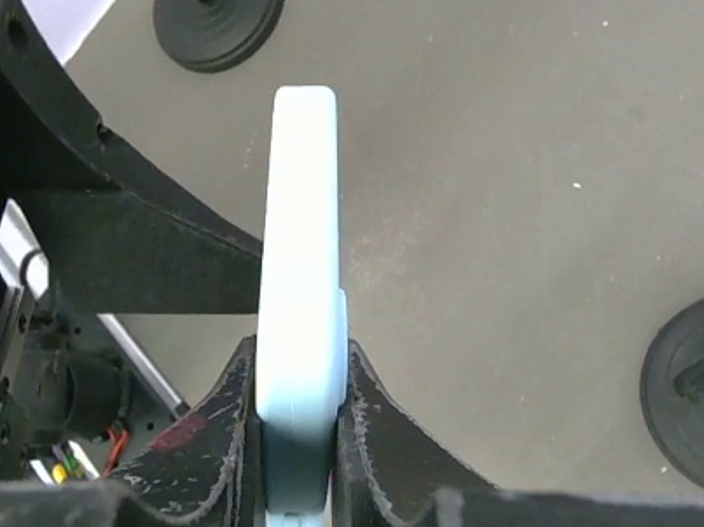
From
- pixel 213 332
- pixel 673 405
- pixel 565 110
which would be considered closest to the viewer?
pixel 673 405

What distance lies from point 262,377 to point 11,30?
96mm

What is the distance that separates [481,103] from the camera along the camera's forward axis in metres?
0.45

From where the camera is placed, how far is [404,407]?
0.43 meters

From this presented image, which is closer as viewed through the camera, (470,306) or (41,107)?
(41,107)

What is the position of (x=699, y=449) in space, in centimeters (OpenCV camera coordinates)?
(18.1, 9.7, 36.3)

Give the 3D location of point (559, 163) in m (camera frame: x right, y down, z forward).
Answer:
(0.128, -0.062, 0.429)

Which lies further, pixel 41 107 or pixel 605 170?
pixel 605 170

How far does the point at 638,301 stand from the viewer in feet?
1.31

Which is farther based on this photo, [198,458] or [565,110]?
[565,110]

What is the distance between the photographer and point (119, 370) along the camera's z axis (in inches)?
19.35

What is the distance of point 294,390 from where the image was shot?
3.90 inches

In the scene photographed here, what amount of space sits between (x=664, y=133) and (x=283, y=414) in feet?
1.25

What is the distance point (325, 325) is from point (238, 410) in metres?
0.02

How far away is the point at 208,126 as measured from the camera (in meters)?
0.52

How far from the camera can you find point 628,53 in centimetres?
42.7

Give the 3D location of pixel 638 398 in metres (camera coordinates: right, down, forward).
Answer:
(0.160, 0.076, 0.389)

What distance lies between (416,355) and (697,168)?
0.20 m

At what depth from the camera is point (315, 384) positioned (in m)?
0.10

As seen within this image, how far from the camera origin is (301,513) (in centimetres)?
11.0

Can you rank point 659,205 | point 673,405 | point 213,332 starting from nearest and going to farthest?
point 673,405 < point 659,205 < point 213,332

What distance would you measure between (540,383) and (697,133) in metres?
0.17

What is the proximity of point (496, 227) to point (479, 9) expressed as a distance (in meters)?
0.15
